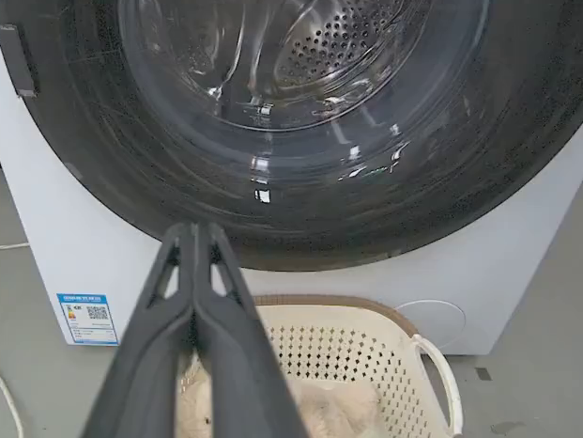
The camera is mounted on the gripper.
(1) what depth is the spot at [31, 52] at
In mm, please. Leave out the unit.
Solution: 351
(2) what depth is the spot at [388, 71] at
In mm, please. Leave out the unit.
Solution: 461
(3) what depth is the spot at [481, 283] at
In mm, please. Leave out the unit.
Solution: 597
